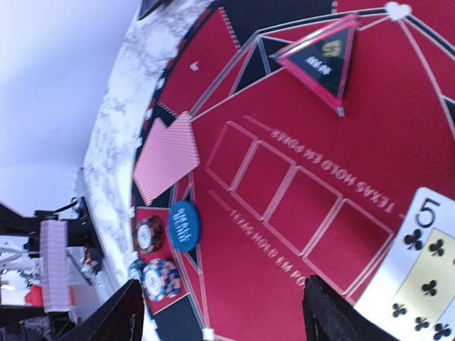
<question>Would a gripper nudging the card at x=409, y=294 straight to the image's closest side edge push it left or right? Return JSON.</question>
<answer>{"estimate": "right"}</answer>
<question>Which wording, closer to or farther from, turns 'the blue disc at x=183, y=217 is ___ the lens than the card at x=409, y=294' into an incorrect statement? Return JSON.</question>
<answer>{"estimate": "closer to"}</answer>
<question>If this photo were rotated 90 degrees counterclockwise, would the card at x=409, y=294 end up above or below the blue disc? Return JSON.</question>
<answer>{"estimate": "above"}</answer>
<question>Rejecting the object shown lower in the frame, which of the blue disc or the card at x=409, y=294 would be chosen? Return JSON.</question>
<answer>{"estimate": "the blue disc"}</answer>
